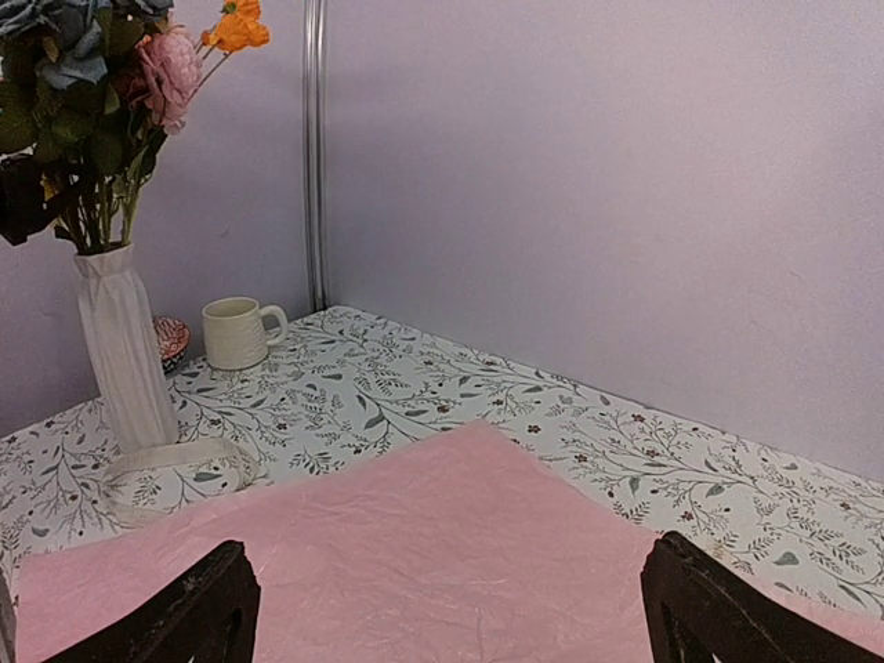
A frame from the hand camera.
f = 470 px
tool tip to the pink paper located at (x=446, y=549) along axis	20 cm
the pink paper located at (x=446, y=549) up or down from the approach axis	down
